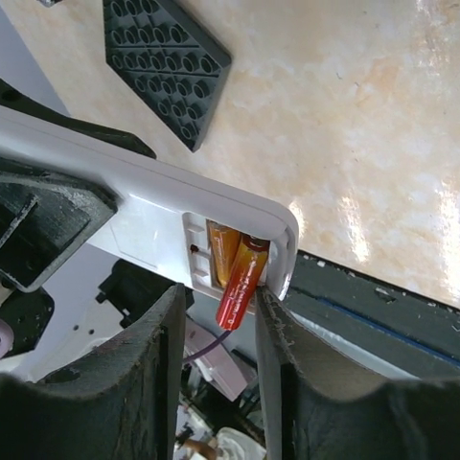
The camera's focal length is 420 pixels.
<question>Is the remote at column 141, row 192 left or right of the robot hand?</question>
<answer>left</answer>
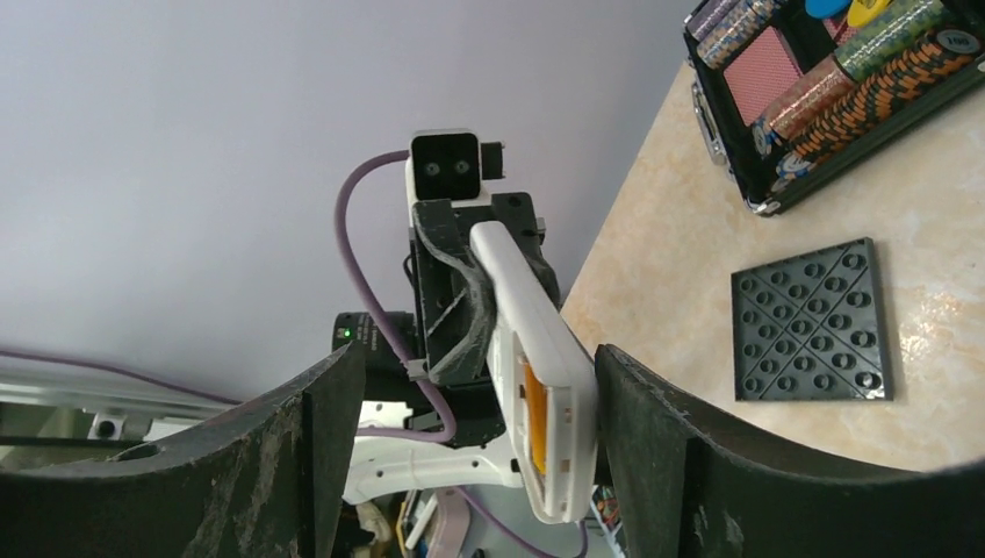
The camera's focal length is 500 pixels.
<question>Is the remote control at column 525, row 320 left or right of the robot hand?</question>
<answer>right</answer>
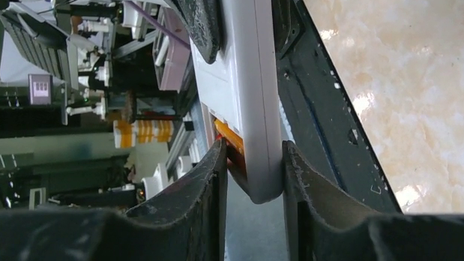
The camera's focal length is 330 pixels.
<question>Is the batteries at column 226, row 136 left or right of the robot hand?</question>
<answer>left</answer>
